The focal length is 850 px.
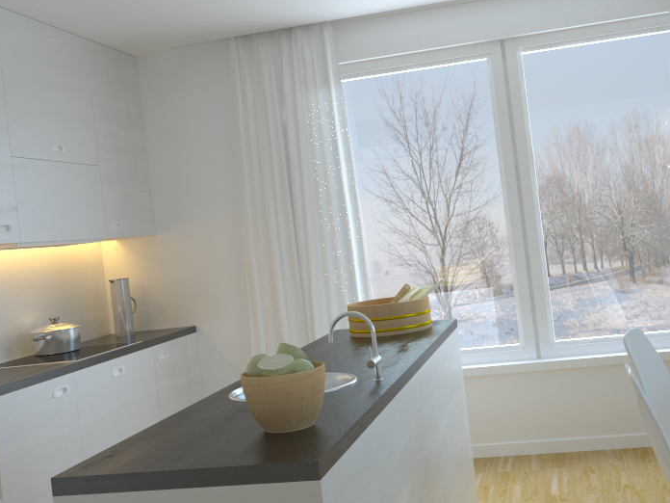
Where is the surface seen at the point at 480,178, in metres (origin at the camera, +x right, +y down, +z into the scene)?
(0.88, -0.44, 5.10)

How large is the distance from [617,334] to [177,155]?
116 inches

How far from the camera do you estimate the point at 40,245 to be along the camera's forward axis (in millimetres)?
4659

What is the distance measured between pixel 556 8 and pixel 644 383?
8.27ft

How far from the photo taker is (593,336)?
4.97 metres

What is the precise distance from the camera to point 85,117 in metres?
4.88

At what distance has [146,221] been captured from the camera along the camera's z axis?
5.46m

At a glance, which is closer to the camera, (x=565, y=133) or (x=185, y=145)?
(x=565, y=133)

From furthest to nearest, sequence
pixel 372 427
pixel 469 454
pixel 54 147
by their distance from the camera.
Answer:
pixel 54 147 > pixel 469 454 > pixel 372 427

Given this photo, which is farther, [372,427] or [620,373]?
[620,373]

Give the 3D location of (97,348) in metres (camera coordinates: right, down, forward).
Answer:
(-1.28, 0.52, 4.74)

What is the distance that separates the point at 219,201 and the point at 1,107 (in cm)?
158

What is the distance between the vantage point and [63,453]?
402 cm

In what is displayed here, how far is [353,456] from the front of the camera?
2.00m

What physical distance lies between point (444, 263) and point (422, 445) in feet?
7.99

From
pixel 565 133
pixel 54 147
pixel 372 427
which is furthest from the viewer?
pixel 565 133

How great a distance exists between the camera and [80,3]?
430 centimetres

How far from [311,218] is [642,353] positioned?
7.79ft

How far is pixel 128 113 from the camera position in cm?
537

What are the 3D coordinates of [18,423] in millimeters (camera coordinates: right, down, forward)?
(-1335, 726, 3734)

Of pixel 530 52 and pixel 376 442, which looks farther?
pixel 530 52

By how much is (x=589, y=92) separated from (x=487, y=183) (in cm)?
80

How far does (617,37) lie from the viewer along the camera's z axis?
485 centimetres
